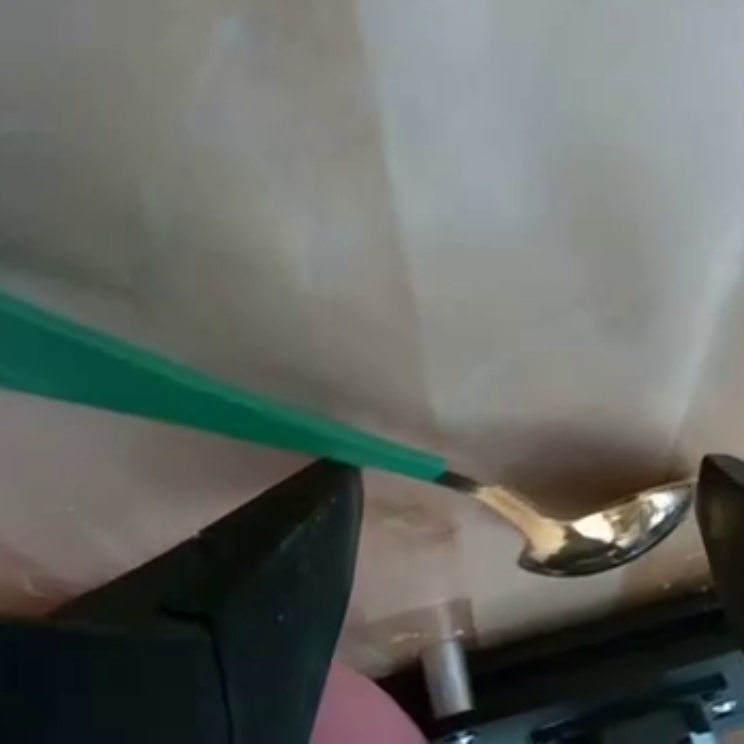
Q1. The green-handled gold spoon @ 608,531: lateral and vertical shift needed to align the TCP?
1. 17 millimetres right and 26 millimetres down 2. 17 millimetres right and 26 millimetres up
A1. 1. 17 millimetres right and 26 millimetres down

Q2. How far is the green-handled gold spoon @ 608,531 from me, looking through this camera?
1. 260 millimetres 2. 140 millimetres 3. 480 millimetres
A2. 2. 140 millimetres

